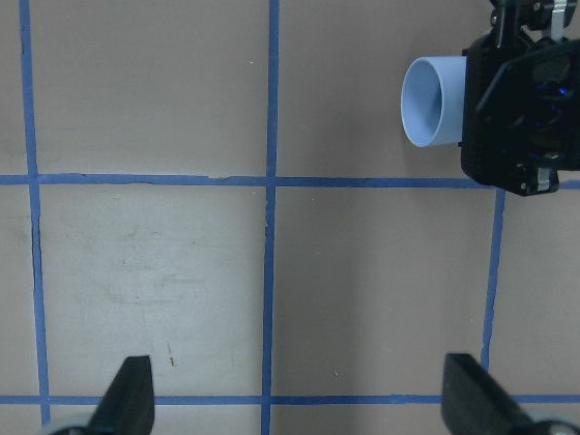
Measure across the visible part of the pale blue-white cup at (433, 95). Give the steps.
Physical size ≈ 7.1 cm
Endpoints: (433, 57), (433, 145)
Size in the image = 145 - 57 = 88 px
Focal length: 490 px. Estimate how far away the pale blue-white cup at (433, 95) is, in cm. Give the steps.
Distance from the camera = focal length × physical size / size in the image = 490 × 7.1 / 88 = 39.5 cm
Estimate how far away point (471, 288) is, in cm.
51.7
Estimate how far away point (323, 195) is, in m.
0.496
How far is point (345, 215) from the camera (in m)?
0.500
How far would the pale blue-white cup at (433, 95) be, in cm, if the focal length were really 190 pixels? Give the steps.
Distance from the camera = focal length × physical size / size in the image = 190 × 7.1 / 88 = 15.3 cm
